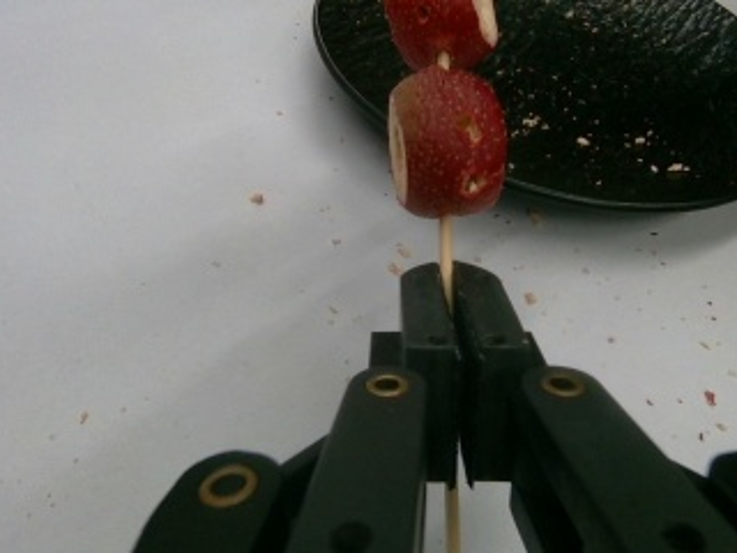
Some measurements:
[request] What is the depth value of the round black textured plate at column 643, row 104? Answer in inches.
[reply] 8.2 in
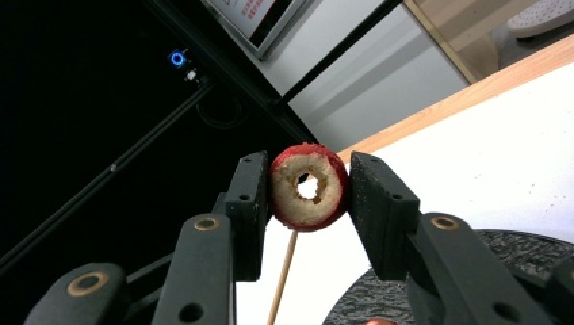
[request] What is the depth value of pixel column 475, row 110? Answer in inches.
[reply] 12.6 in
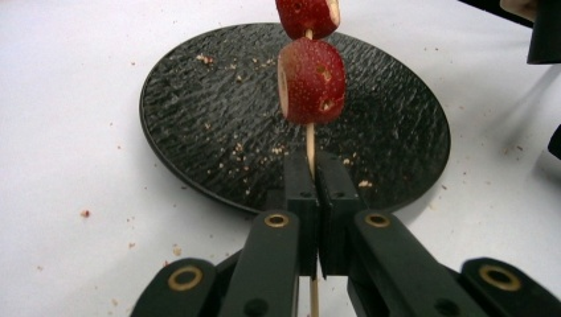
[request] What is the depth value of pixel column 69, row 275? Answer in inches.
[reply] 5.1 in
